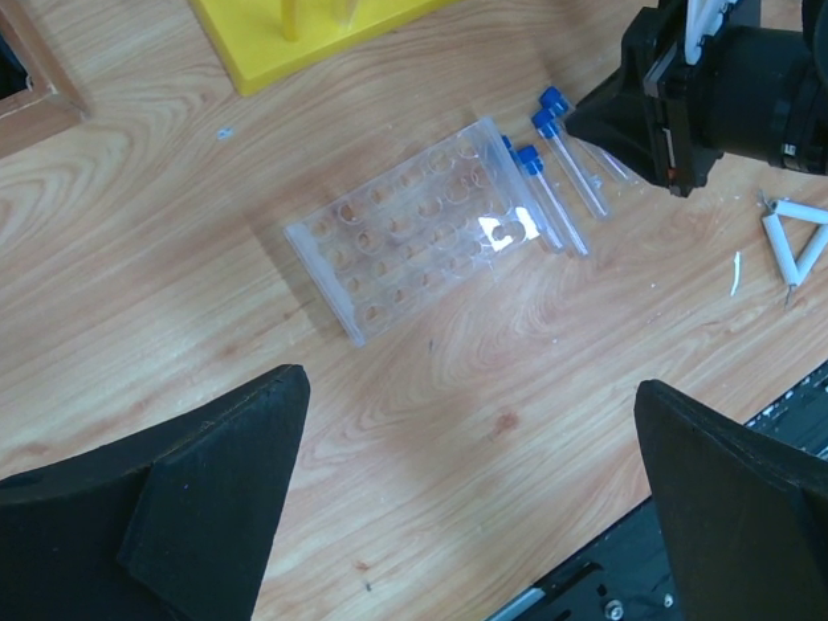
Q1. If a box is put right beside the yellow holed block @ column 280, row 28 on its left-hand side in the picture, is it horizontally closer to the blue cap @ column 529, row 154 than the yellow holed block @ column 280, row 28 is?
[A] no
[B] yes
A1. [A] no

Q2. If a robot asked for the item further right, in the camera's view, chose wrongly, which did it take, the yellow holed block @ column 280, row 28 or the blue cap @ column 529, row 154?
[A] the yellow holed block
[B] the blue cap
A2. [A] the yellow holed block

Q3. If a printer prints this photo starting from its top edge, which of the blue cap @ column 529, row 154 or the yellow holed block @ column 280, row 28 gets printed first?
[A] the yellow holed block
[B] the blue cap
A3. [A] the yellow holed block

